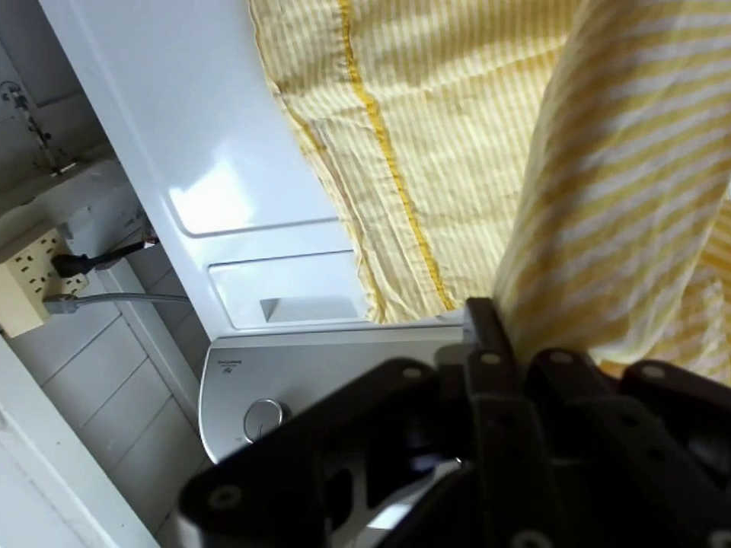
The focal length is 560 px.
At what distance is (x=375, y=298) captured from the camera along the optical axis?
0.606m

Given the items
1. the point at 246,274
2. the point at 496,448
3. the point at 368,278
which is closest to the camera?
the point at 496,448

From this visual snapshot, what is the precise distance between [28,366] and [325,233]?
16.62 inches

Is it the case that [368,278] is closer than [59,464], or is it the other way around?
[368,278]

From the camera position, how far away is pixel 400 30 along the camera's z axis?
1.493ft

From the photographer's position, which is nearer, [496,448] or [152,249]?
[496,448]

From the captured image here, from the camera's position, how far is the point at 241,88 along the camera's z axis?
0.524 metres

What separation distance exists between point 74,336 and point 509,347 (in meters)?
0.767

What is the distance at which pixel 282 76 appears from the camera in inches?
19.77

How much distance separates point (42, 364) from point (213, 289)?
252mm

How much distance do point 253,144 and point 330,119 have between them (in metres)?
0.086

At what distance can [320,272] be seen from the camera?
0.616 m

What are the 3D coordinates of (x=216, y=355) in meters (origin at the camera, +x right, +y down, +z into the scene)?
(-0.186, 0.103, 0.709)

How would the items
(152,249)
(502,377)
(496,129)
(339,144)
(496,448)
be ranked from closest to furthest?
1. (496,448)
2. (502,377)
3. (496,129)
4. (339,144)
5. (152,249)

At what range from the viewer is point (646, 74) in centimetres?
15.0

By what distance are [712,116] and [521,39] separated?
29.8 cm

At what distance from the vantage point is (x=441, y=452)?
125mm

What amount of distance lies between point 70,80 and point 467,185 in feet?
2.022

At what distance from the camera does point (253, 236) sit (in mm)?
619

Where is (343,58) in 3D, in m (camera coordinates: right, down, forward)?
(-0.019, -0.184, 0.477)

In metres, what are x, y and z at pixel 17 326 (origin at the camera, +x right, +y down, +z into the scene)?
(-0.390, 0.059, 0.643)

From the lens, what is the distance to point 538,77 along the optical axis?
0.445m

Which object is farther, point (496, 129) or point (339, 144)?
point (339, 144)
